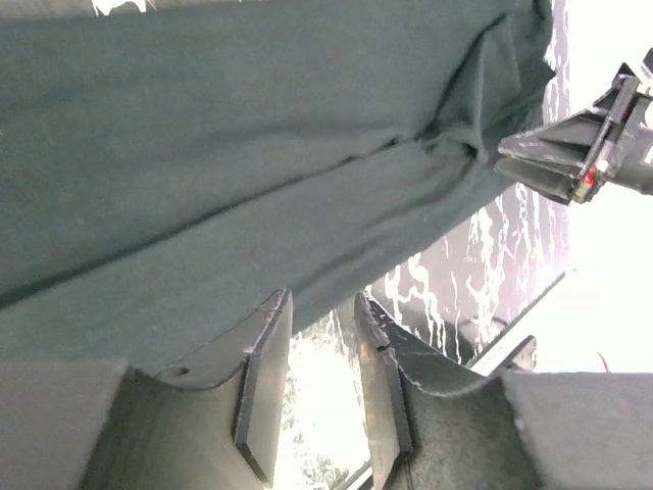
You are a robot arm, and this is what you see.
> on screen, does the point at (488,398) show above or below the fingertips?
below
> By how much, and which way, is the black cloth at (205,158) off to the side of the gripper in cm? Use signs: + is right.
-8.3
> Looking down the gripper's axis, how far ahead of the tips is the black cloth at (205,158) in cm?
14.0
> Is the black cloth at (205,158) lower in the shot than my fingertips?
no
